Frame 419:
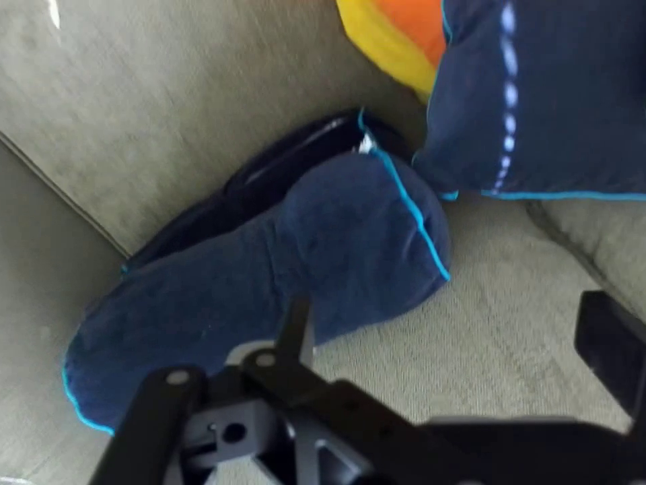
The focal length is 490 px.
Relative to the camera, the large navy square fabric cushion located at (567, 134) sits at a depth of 0.406 m.
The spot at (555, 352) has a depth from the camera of 0.467 m.
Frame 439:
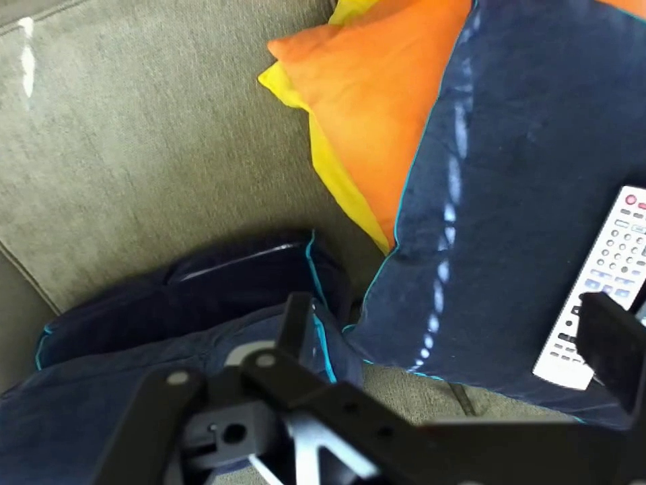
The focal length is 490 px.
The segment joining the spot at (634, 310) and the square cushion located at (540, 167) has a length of 0.151 m.
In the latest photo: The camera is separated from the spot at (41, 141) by 0.665 m.
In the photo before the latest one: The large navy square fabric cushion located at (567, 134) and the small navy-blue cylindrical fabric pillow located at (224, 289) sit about 0.341 m from each other.
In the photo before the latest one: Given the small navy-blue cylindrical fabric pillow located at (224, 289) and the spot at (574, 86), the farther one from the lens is the small navy-blue cylindrical fabric pillow located at (224, 289).
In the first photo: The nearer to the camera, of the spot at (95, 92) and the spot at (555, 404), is the spot at (555, 404).
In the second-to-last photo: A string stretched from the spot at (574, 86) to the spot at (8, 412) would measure 0.675 m.
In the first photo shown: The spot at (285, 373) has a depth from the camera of 0.111 m.
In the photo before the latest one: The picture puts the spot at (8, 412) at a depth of 0.588 m.
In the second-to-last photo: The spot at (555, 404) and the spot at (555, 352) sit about 0.051 m from each other.
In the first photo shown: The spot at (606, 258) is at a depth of 0.534 m.
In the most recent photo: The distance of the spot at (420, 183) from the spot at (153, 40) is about 0.399 m.
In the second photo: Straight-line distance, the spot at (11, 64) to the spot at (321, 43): 0.390 m.
